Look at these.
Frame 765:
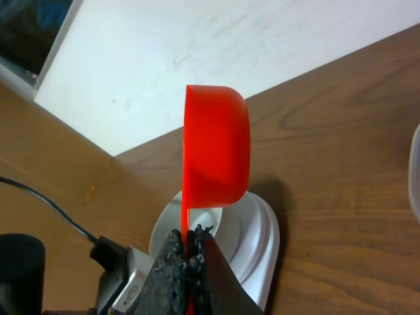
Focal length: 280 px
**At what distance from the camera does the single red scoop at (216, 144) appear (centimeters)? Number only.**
9.4

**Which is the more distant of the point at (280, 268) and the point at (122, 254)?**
point at (280, 268)

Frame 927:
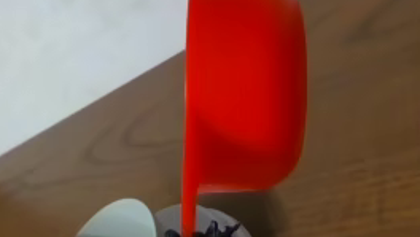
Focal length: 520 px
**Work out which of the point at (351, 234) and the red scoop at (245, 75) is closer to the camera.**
red scoop at (245, 75)

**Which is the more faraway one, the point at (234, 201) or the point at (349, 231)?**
point at (234, 201)

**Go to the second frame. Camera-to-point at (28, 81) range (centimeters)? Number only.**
73.8

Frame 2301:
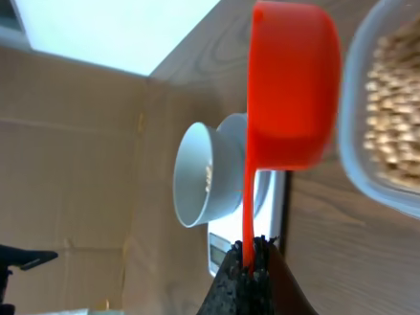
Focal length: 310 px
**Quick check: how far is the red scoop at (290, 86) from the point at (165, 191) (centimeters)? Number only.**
66.9

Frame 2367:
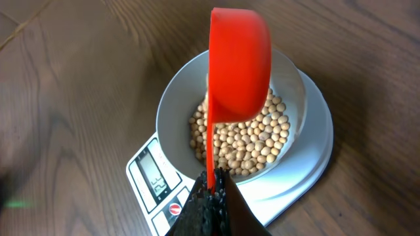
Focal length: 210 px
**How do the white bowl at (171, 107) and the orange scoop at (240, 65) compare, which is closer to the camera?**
orange scoop

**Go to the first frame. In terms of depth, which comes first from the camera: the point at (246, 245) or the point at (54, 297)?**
point at (246, 245)

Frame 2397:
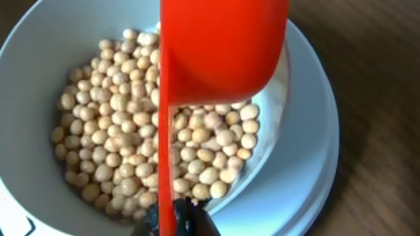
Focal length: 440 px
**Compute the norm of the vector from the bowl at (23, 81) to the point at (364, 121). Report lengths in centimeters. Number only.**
16.3

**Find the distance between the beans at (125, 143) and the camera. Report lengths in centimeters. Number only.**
18.6

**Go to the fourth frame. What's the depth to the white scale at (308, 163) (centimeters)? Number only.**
16.6

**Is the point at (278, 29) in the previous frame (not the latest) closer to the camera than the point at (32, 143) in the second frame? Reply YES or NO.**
YES

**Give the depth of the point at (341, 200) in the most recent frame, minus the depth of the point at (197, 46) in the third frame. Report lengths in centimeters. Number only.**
-44.6

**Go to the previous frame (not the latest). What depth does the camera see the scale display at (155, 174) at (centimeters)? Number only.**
24.1

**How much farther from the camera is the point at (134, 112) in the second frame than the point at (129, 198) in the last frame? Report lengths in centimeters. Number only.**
45.0

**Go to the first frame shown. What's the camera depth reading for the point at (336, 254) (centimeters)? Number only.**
27.7

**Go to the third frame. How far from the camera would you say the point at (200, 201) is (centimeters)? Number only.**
40.0

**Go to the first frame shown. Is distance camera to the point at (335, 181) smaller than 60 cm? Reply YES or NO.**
YES

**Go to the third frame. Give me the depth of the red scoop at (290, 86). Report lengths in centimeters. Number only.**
9.5

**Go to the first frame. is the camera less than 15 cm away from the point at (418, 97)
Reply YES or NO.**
NO

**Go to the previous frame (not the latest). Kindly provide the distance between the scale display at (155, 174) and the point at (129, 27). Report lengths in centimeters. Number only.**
32.1

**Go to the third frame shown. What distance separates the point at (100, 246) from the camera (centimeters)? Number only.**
107.3

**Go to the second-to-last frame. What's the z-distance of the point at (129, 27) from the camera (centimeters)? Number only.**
42.3

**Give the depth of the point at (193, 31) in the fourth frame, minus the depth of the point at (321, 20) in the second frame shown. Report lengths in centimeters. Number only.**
-11.0

